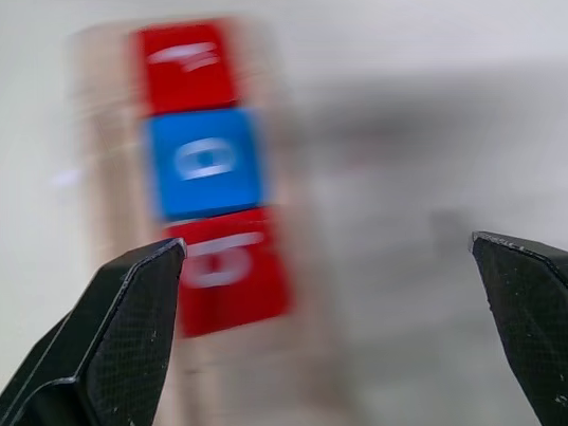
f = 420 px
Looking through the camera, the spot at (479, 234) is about 10.2 centimeters away.
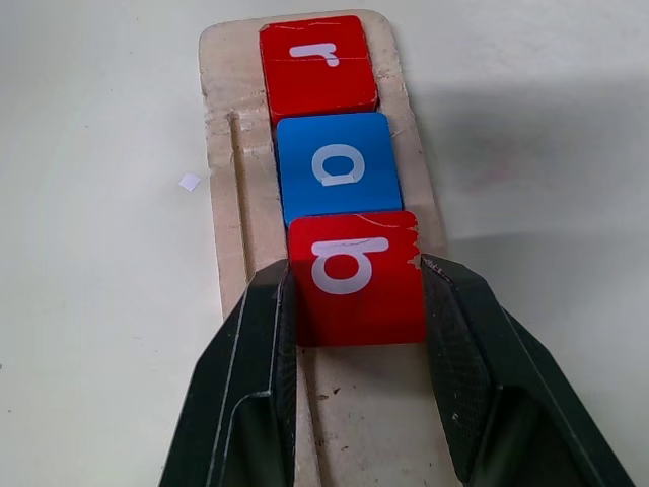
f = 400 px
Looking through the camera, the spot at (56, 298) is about 11.4 centimeters away.
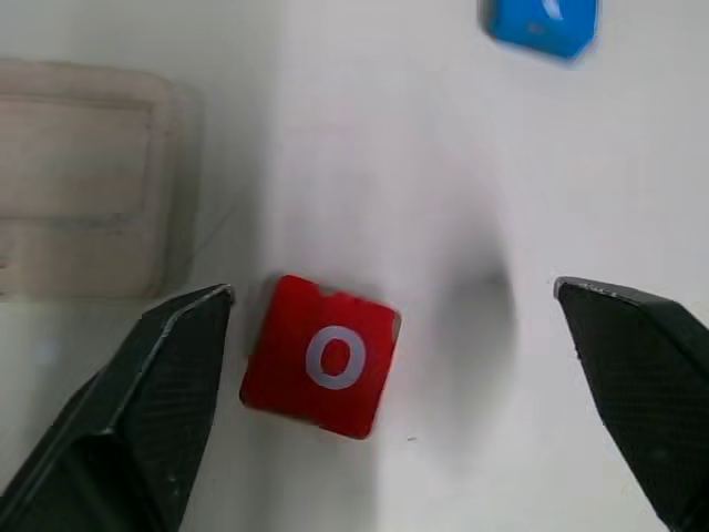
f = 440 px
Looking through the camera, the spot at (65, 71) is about 11.4 centimeters away.
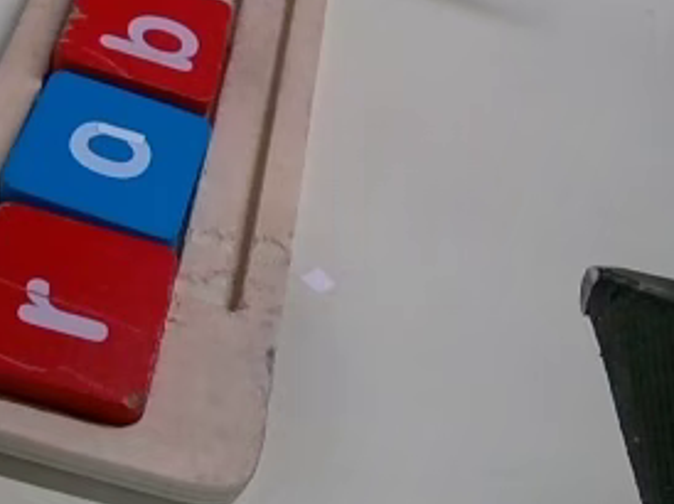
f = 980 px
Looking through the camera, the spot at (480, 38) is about 24.7 centimeters away.
